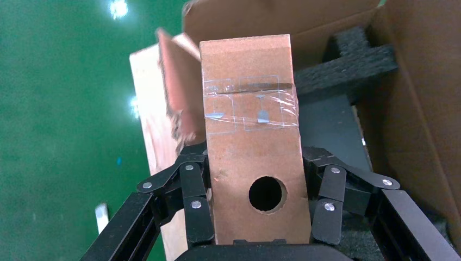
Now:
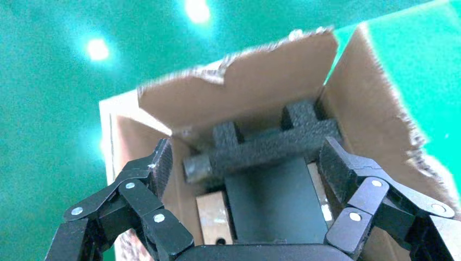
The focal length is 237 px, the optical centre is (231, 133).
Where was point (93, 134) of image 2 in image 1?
[126, 88]
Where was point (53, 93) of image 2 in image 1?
[83, 49]
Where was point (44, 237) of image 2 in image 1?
[90, 182]
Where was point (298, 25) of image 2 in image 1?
out of view
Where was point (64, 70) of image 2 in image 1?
[93, 27]
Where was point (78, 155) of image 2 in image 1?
[113, 108]
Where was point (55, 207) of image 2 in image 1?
[96, 156]
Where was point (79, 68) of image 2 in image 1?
[107, 24]
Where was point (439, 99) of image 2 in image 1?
out of view
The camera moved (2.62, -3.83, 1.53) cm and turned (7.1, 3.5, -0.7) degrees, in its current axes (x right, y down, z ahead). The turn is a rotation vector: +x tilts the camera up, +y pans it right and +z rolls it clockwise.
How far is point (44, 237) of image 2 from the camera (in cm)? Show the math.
Match in image 1: (90, 182)
Lens distortion: small
Without the rotation = (90, 182) rotated by (-7.1, -3.5, 0.7) degrees = (63, 214)
Disparity in y = 214 - 237 = -23 px
Pixels from centre = 214 - 133 = 81 px
Depth = (focal length × move down - pixels from centre × move ahead) / disparity = (237 × (-3.83) - 81 × 1.53) / (-23) = (-907.71 - 123.93) / (-23) = -1031.64 / (-23) = 44.9 cm
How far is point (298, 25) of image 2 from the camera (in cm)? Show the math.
Match in image 1: out of view, so can't triangulate
Estimated depth ≈ 43.6 cm
